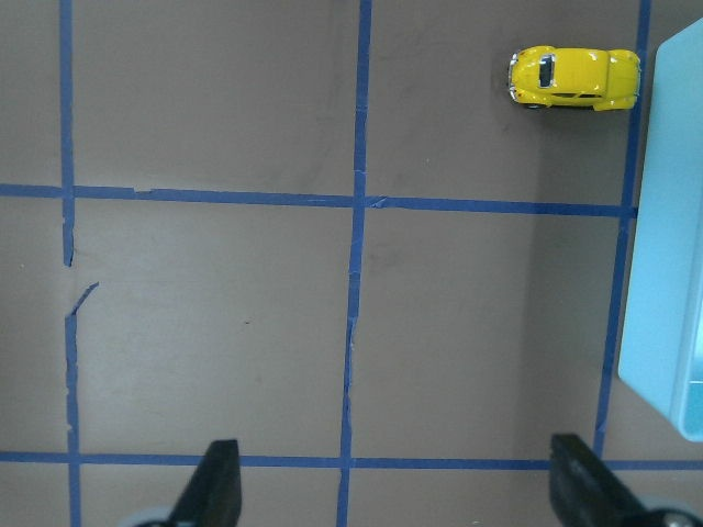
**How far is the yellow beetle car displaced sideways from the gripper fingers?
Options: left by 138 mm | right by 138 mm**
right by 138 mm

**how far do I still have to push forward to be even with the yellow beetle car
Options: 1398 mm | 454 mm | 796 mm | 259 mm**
259 mm

